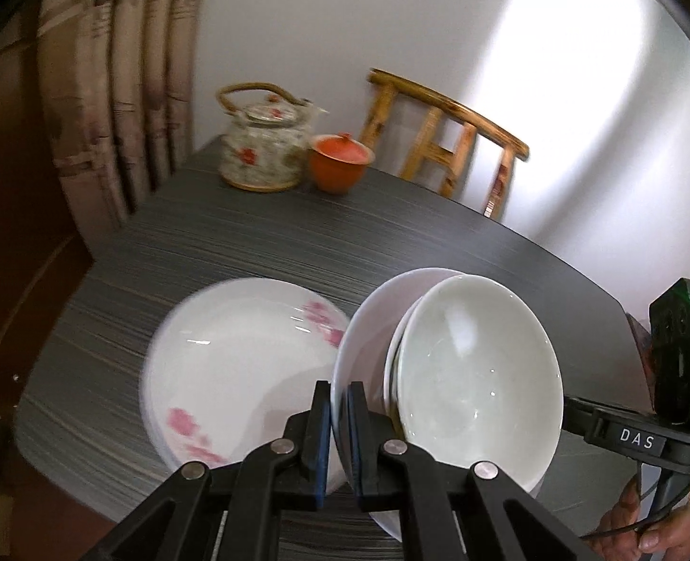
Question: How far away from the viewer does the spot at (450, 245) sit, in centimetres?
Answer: 43.3

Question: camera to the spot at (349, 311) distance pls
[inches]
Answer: 11.7

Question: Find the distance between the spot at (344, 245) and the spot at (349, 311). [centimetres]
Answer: 9.6

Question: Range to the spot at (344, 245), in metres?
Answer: 0.358

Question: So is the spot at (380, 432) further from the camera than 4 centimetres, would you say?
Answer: yes

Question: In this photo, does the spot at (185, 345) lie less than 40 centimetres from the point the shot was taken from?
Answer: yes

